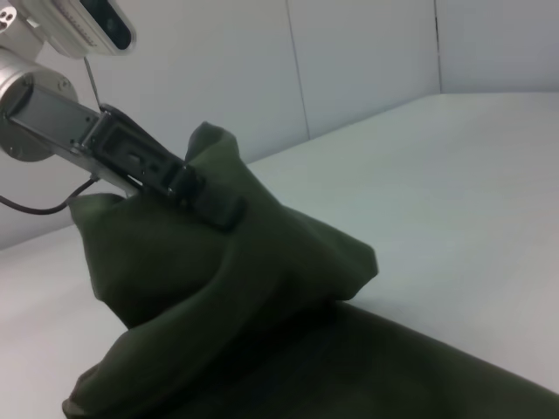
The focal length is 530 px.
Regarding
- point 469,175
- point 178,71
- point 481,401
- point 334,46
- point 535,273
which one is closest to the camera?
point 481,401

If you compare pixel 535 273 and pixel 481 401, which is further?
pixel 535 273

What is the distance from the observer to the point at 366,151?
87.3 centimetres

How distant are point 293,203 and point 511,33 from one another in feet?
2.042

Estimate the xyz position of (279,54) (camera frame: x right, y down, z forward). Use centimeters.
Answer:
(-0.8, -28.4, 95.8)

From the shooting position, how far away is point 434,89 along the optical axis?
3.952 ft

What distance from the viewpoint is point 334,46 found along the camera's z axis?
1.023m

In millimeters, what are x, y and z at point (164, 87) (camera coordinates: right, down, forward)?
(-191, -198, 849)

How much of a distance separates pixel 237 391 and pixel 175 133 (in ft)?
1.970

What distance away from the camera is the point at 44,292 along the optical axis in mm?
577

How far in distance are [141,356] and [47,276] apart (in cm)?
35.9

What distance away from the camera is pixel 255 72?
938mm

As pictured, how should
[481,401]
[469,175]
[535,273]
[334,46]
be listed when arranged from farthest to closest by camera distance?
1. [334,46]
2. [469,175]
3. [535,273]
4. [481,401]

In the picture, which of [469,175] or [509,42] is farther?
[509,42]

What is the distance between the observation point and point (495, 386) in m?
0.306

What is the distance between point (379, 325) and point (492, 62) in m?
0.859

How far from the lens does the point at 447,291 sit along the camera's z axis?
1.376 feet

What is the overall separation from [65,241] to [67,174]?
11.8cm

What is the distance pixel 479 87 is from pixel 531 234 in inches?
28.11

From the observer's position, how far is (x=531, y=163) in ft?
2.182

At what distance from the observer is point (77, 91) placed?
77.5 centimetres

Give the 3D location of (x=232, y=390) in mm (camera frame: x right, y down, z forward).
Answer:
(-34, 118, 350)

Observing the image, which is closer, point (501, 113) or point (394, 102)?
point (501, 113)
